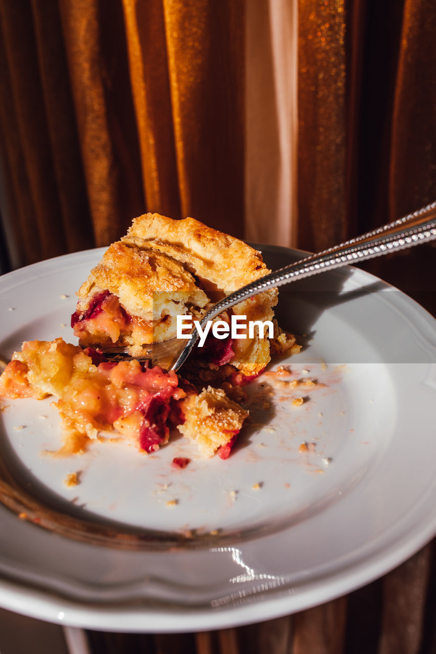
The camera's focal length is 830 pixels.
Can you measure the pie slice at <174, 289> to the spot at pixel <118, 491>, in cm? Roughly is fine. about 10cm
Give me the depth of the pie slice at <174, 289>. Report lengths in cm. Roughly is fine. about 39cm
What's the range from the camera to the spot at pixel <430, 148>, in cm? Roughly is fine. about 54cm
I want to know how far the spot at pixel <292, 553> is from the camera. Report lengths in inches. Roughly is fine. about 12in
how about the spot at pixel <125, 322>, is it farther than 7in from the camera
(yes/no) yes
